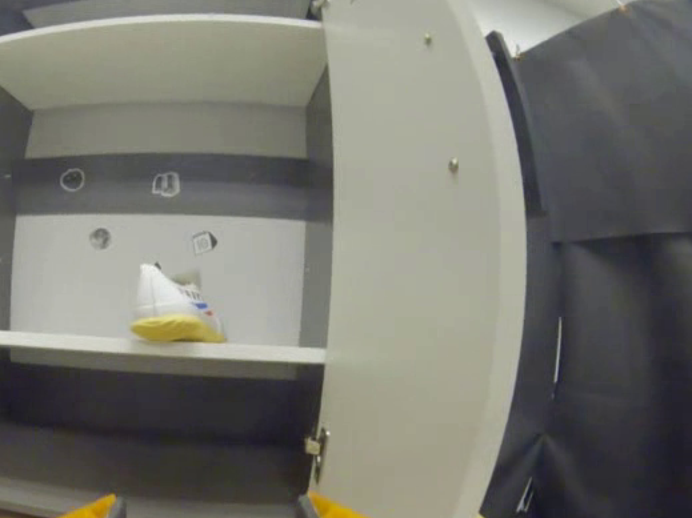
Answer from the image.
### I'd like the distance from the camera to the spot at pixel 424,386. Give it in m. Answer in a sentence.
The spot at pixel 424,386 has a depth from the camera of 0.218 metres.

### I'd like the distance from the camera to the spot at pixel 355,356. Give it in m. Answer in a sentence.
The spot at pixel 355,356 has a depth from the camera of 0.325 metres.

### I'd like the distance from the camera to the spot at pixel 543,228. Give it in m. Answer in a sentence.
The spot at pixel 543,228 has a depth from the camera of 1.072 metres.

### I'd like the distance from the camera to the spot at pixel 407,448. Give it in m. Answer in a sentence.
The spot at pixel 407,448 has a depth from the camera of 0.219 metres.

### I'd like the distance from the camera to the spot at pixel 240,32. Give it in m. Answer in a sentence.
The spot at pixel 240,32 has a depth from the camera of 0.479 metres.

